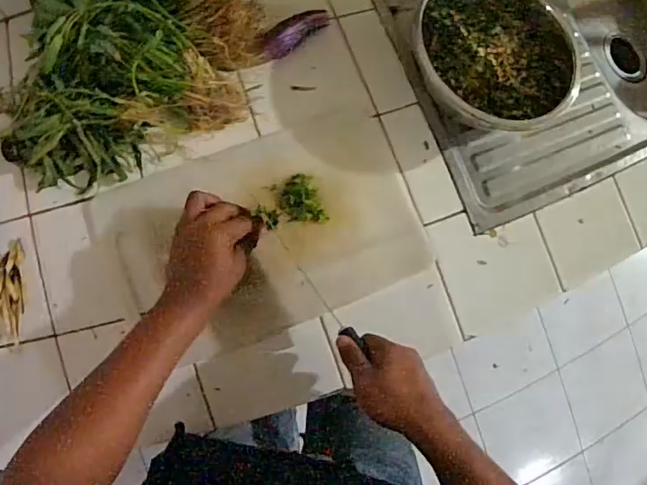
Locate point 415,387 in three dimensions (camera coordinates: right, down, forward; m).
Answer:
(0.088, 0.141, 0.508)

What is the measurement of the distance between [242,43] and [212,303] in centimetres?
31.6

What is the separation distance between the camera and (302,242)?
24.55 inches

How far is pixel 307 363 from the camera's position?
613 millimetres

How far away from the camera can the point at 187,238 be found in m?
0.563

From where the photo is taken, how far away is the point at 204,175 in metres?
0.639

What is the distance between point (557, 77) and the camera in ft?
2.297

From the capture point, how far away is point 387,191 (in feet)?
2.177

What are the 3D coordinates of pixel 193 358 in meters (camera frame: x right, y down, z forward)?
(-0.144, 0.137, 0.605)

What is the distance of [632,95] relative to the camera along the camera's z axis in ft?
2.822

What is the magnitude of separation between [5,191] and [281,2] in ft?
1.455

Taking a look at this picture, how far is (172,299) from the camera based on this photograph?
21.46 inches

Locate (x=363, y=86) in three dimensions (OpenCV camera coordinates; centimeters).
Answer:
(5.4, -20.0, 68.5)

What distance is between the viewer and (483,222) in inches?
26.01

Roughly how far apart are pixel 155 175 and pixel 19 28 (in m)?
0.314

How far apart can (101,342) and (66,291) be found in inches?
2.86

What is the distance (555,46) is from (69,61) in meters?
0.652
